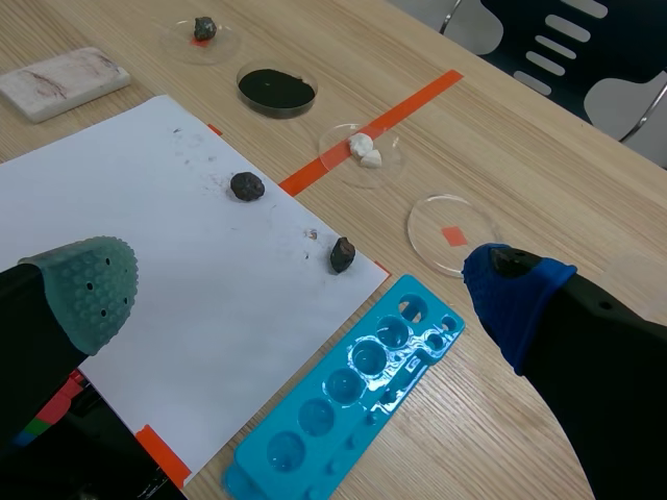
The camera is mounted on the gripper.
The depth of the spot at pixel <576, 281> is eight centimetres.
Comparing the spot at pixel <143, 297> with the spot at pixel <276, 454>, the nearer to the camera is the spot at pixel <276, 454>.
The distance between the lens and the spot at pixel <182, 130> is forty centimetres.
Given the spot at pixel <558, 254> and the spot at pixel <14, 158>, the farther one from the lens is the spot at pixel <558, 254>.
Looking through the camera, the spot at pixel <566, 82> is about one hundred eight centimetres away.
